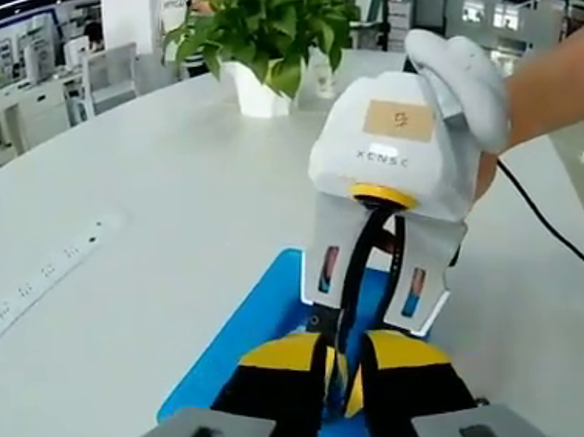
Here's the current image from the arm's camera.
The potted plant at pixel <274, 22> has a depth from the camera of 482 millimeters.
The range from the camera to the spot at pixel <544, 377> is 177 millimeters.
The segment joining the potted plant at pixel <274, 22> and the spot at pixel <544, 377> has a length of 597 millimeters.
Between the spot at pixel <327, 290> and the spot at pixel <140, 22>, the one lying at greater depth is the spot at pixel <140, 22>.
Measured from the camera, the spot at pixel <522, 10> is 3775 millimeters away.
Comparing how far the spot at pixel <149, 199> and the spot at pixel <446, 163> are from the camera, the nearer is the spot at pixel <446, 163>.
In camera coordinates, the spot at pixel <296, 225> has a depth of 370 millimeters.
